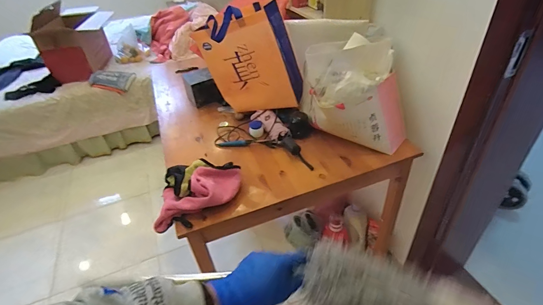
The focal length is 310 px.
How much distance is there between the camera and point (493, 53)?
68.1 cm

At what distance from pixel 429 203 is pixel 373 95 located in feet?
1.467

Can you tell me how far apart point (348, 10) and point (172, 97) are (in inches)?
30.47

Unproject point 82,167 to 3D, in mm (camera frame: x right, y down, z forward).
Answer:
(-1343, 106, 2165)

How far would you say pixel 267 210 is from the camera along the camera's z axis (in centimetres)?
84.0

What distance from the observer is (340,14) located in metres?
0.961

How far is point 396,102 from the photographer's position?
0.936 metres

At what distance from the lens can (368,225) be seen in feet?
4.548

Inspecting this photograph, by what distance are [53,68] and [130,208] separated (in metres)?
1.033

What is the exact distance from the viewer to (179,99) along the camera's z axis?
127.1 centimetres

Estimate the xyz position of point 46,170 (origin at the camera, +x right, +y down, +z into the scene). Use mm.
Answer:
(-1553, 123, 2101)

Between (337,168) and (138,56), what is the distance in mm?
2060

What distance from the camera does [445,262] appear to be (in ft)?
4.021

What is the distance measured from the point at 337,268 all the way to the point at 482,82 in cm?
61.6

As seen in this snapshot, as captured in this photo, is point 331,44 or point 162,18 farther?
point 162,18

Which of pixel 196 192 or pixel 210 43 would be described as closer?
pixel 196 192

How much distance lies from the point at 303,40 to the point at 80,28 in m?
1.686

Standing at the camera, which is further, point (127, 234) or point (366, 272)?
point (127, 234)

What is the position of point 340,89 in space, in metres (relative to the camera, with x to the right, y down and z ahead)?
(0.178, -0.163, 0.795)

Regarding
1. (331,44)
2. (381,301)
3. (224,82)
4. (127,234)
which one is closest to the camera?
(381,301)

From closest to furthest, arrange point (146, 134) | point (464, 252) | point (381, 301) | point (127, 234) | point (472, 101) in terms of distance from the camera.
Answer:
point (381, 301) < point (472, 101) < point (464, 252) < point (127, 234) < point (146, 134)

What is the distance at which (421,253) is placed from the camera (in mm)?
1148

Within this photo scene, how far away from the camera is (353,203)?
55.70 inches
